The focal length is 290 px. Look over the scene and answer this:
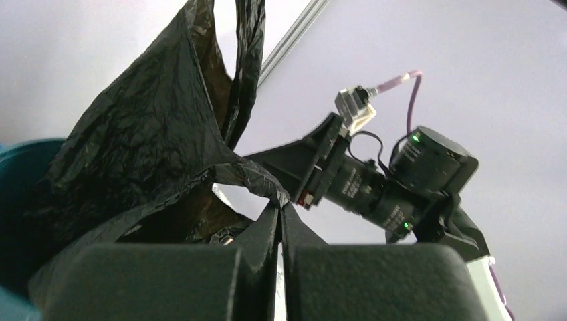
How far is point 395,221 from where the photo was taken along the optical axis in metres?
0.310

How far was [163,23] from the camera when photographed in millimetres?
567

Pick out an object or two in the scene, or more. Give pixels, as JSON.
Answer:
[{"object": "bag", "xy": [147, 147]}]

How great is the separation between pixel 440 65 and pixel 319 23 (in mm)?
355

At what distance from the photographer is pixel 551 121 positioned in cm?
62.9

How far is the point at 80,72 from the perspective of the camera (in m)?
0.532

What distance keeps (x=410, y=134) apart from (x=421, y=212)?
0.279ft

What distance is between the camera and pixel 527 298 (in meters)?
0.693

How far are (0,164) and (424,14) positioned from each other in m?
0.865

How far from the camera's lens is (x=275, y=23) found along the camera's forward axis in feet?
2.633

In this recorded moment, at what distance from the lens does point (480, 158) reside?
27.52 inches

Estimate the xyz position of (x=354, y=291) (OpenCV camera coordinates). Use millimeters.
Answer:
(7, 14, 31)

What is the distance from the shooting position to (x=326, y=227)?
0.904m

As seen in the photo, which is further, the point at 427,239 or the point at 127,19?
the point at 127,19

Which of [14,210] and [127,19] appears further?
[127,19]

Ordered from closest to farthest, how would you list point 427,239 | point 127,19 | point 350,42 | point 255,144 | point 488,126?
point 427,239 → point 127,19 → point 488,126 → point 350,42 → point 255,144

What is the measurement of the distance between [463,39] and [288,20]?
0.458 metres

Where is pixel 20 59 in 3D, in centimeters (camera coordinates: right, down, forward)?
(-41.8, -16.5, 45.0)
